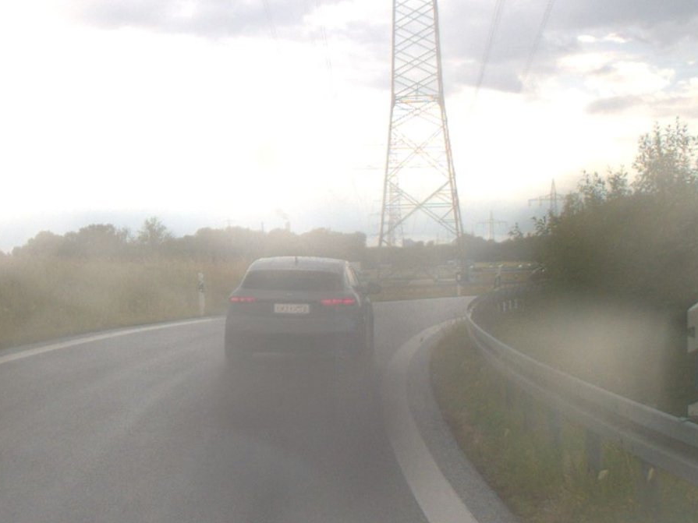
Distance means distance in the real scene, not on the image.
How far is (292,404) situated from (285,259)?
158 centimetres

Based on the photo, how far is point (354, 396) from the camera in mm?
14394

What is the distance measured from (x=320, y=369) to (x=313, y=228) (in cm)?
156

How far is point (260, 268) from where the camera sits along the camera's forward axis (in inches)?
569

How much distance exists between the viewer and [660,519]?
6.27m

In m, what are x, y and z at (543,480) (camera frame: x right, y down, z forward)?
(1.28, 1.39, 8.59)

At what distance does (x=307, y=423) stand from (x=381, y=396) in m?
2.63

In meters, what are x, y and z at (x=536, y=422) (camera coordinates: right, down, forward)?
(1.64, 1.35, 11.37)

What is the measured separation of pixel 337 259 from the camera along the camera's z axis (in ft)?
47.5

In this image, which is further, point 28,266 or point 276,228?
point 28,266

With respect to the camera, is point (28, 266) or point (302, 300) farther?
point (28, 266)

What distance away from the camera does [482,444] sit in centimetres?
1040

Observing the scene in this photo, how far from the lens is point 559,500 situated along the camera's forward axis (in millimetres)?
8234

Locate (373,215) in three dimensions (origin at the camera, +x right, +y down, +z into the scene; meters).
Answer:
(0.28, -0.50, 14.51)

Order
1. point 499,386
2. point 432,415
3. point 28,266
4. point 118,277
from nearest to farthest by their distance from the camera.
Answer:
point 432,415 → point 499,386 → point 28,266 → point 118,277

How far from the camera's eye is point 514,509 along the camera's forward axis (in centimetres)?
808

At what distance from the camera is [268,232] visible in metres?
14.4

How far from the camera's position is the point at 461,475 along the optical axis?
30.3 feet

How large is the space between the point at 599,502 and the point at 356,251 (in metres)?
7.06

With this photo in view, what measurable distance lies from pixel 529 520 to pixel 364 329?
6.90 meters

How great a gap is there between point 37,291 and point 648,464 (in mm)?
28325

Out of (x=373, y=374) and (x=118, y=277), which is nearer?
(x=373, y=374)

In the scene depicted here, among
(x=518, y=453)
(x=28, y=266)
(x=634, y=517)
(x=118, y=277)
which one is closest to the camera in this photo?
(x=634, y=517)
